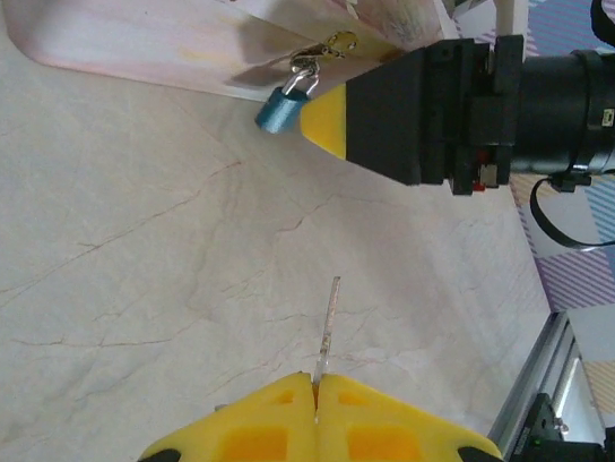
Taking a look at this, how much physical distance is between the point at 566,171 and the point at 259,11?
157mm

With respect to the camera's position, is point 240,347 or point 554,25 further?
point 554,25

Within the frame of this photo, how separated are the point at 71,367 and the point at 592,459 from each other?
16.91 inches

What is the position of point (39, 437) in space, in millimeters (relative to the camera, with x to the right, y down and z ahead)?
(-93, 72, 153)

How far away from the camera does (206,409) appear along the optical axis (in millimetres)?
202

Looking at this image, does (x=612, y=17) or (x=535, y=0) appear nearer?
(x=612, y=17)

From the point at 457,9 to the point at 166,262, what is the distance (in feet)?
0.594

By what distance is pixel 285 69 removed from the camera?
9.47 inches

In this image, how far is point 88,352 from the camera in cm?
17.2

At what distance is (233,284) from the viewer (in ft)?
0.753

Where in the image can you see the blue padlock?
(279,109)

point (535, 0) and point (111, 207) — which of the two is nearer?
point (111, 207)

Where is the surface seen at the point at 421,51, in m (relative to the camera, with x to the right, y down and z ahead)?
(0.048, -0.076, 0.187)

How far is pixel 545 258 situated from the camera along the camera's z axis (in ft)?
2.219

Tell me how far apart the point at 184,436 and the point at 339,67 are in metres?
0.221

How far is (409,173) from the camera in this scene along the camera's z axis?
0.200 metres

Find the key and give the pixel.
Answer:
[328,319]

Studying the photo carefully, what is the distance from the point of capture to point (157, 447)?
64 millimetres

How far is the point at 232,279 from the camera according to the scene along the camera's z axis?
230 mm
